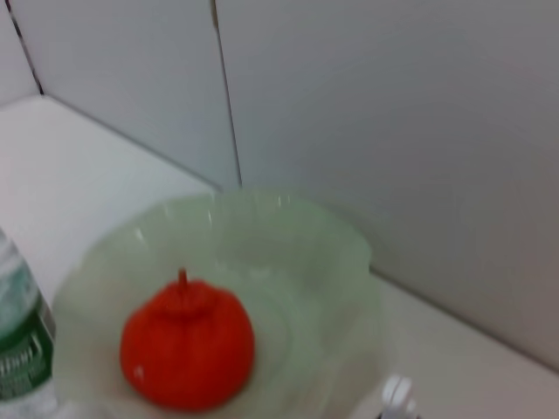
Q1. the orange, width
Options: 8.2 centimetres | 3.8 centimetres
A1. 8.2 centimetres

Q2. Which one is more distant from the lens: the orange or the pale-green fruit plate?
Options: the orange | the pale-green fruit plate
A2. the pale-green fruit plate

